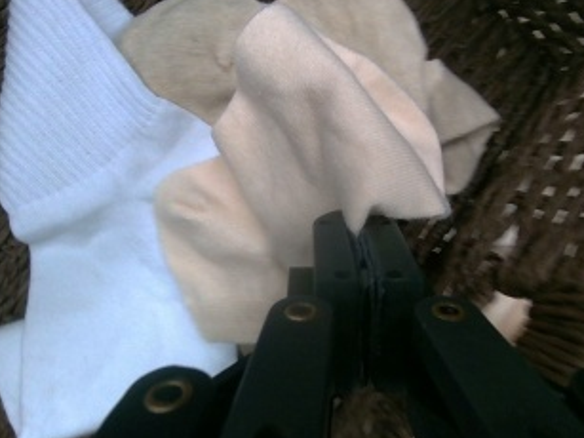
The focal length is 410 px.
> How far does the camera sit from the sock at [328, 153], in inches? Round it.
4 in
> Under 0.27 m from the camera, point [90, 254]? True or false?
True
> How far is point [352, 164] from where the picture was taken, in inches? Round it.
4 in
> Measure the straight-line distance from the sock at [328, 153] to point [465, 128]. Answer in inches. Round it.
4 in
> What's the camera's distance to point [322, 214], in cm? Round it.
13 cm
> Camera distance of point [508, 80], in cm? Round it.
22 cm
